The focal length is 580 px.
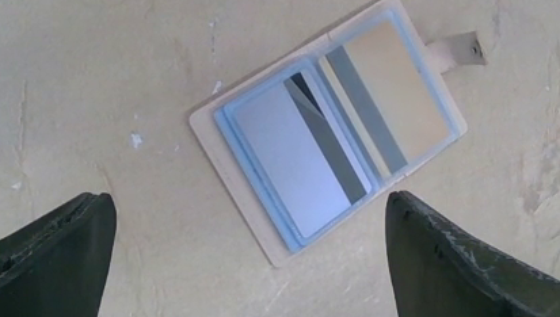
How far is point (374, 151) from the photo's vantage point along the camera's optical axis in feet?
1.198

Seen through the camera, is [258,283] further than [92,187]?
Yes

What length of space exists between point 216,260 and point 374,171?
111mm

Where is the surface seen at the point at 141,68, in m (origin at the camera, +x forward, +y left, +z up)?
(0.317, 0.076, 0.050)

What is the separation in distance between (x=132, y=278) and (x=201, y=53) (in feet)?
0.423

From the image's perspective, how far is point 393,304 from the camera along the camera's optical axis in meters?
0.376

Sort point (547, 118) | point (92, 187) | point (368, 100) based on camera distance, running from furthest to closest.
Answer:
point (547, 118)
point (368, 100)
point (92, 187)

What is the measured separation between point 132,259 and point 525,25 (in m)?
0.309

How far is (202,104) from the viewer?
0.329 meters

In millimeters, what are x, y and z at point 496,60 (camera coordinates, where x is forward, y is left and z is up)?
(401, -151, 69)

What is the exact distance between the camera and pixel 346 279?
14.33 inches

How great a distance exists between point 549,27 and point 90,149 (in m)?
0.329

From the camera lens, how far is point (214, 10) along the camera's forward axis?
1.084 feet

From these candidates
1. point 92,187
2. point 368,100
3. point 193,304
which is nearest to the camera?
point 92,187

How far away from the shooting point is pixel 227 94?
0.331 meters

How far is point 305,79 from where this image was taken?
347mm

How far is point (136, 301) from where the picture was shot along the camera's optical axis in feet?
1.050

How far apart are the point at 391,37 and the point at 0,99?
229 mm

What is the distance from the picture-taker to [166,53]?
32.1 cm

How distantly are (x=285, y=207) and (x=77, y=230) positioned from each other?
229 millimetres

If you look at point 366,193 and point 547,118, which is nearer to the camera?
point 366,193

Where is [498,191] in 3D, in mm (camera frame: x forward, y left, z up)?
(403, -150, -22)
